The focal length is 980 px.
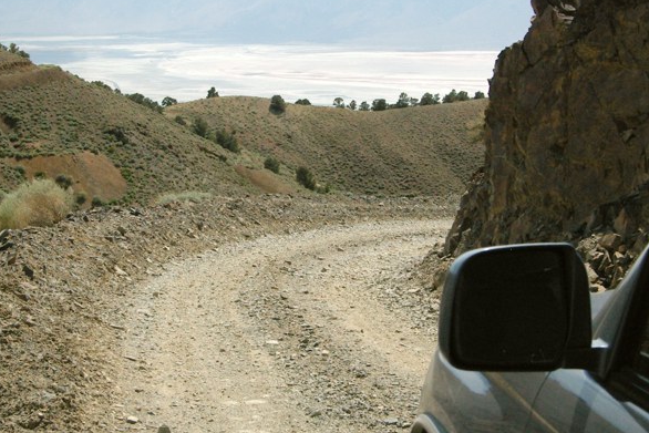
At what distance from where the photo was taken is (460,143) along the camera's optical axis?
72960 millimetres

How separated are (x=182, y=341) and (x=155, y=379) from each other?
1.60m

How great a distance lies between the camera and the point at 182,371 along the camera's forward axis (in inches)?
398

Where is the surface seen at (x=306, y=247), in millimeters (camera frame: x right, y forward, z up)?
(-374, 19877, -626)

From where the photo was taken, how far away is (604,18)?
1343 centimetres

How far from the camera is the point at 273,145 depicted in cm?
7275

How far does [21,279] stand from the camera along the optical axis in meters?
12.7

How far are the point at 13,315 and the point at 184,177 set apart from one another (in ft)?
144

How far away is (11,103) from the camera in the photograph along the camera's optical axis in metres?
60.1

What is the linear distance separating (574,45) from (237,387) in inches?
287

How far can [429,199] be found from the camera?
3282 centimetres

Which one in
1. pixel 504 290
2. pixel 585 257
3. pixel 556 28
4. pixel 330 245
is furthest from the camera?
pixel 330 245

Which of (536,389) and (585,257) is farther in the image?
(585,257)

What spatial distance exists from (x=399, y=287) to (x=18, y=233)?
648 cm

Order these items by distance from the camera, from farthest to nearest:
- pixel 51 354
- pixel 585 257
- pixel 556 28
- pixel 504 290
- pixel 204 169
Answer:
pixel 204 169
pixel 556 28
pixel 585 257
pixel 51 354
pixel 504 290

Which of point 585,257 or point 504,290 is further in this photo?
point 585,257

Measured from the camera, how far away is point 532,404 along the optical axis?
2.58 meters

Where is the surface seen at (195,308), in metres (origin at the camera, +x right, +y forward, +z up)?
(-1.75, 13.24, -1.24)

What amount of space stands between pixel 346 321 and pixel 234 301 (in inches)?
74.1

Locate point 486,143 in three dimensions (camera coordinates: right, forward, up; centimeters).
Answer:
(286, 1754, 129)

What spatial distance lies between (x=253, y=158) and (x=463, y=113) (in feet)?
68.8

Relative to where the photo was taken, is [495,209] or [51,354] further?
[495,209]

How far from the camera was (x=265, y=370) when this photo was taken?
1022 centimetres
